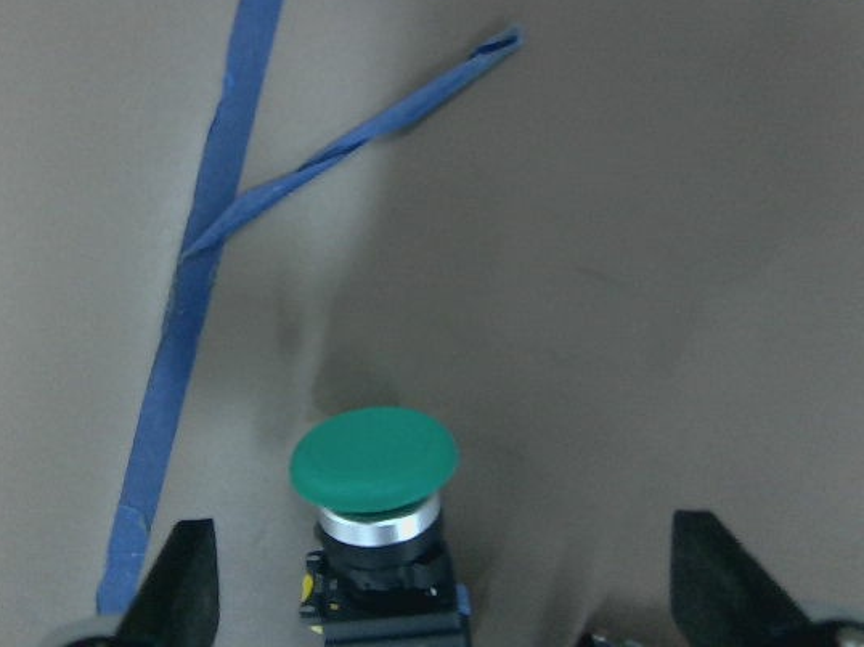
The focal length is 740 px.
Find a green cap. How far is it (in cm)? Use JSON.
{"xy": [381, 458], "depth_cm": 16.7}
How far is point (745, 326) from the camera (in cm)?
18.9
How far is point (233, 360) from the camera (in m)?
0.190
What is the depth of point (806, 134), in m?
0.179
